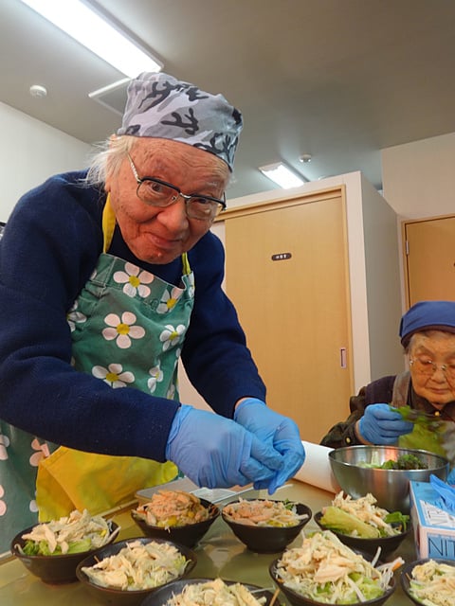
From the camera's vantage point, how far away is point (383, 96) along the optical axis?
3.54 meters

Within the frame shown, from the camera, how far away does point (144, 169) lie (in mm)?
1005

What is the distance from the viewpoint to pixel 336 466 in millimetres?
1063

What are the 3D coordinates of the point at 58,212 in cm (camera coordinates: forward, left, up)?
(104, 36, 19)

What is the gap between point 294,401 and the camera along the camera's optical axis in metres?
3.28

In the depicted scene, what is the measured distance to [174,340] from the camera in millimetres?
1266

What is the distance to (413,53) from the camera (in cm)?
309

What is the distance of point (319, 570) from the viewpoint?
0.70 metres

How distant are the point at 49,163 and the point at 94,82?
35.0 inches

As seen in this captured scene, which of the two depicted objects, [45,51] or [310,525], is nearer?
[310,525]

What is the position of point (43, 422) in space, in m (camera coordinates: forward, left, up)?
(0.85, 0.32, -0.21)

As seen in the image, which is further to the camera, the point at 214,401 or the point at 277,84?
the point at 277,84

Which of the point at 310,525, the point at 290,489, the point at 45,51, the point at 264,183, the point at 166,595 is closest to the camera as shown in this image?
the point at 166,595

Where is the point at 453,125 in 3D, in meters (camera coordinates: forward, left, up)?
(3.96, -1.84, 1.44)

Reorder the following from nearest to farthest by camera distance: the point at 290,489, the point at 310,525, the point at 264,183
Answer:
1. the point at 310,525
2. the point at 290,489
3. the point at 264,183

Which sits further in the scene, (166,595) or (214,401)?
(214,401)

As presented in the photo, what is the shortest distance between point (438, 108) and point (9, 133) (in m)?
3.26

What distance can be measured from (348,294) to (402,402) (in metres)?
1.45

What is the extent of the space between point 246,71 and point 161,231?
2.62 metres

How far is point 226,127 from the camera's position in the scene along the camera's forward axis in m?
1.09

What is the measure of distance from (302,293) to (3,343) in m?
2.60

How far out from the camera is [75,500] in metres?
1.05

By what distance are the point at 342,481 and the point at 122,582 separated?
54 centimetres
